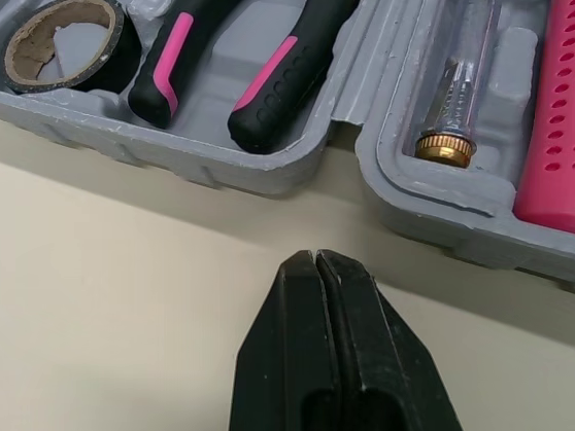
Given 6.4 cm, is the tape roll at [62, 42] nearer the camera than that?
no
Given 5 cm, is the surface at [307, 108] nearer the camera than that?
no
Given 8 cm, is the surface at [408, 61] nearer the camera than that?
no
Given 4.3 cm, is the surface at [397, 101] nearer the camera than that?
no
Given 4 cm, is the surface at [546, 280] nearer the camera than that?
no
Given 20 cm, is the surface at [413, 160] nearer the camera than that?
yes
